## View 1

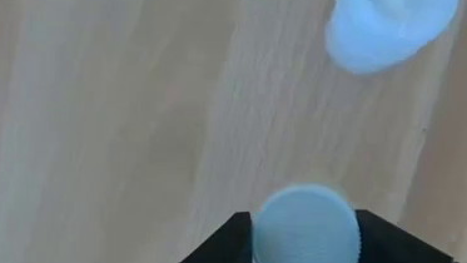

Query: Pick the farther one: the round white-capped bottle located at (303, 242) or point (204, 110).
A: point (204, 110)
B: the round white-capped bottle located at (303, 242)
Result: A
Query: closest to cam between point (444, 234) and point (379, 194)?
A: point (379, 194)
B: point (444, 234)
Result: A
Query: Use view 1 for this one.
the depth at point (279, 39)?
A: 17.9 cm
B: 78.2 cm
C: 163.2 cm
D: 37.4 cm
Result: A
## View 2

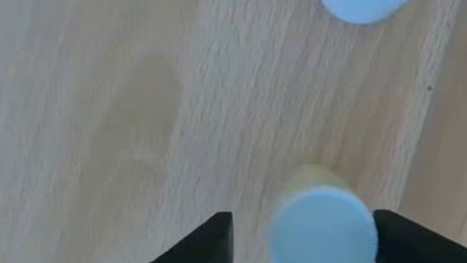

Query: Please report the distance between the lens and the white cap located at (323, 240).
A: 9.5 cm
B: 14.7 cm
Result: A
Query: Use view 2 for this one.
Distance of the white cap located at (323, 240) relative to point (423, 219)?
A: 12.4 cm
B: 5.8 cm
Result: A
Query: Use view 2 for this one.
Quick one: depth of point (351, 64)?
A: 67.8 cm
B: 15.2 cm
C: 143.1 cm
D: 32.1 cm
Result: B
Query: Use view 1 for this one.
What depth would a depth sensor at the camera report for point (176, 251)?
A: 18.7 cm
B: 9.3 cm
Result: A
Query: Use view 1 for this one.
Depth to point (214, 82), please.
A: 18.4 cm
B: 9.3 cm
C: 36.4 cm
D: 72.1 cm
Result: A
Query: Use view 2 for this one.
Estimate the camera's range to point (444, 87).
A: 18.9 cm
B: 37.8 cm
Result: A
